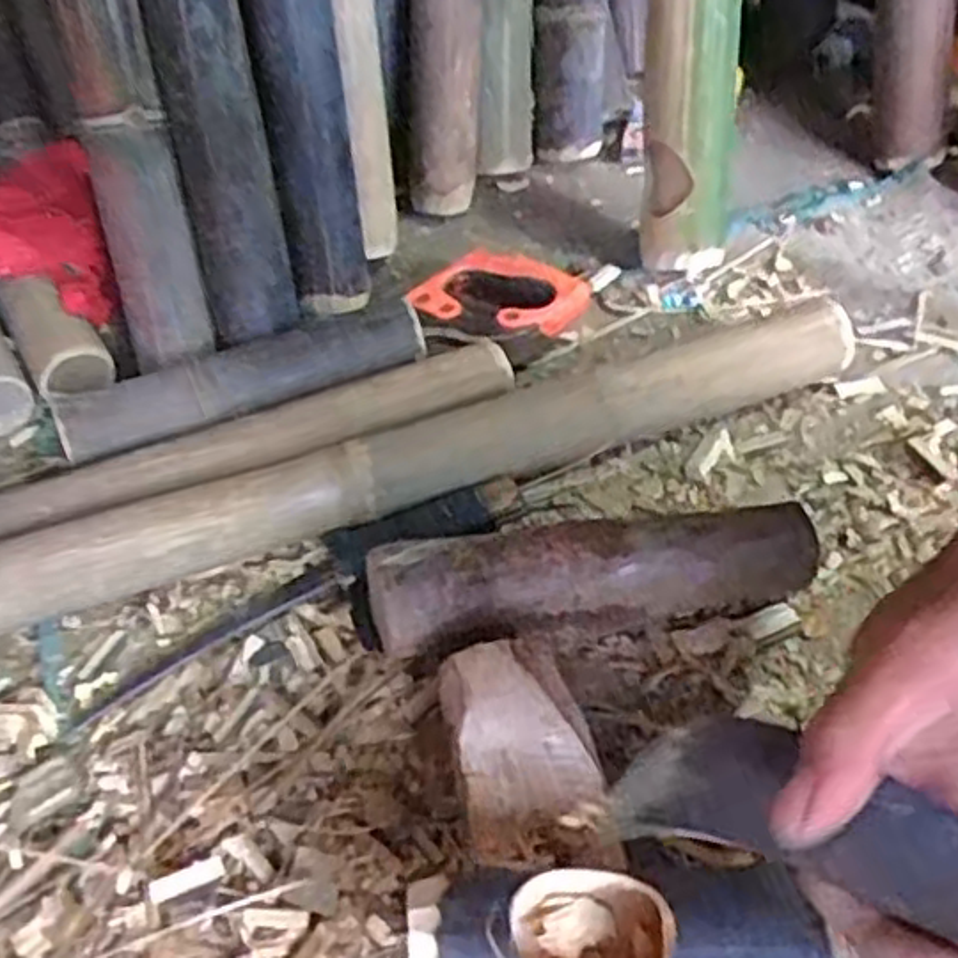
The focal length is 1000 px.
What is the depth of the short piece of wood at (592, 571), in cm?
58.2
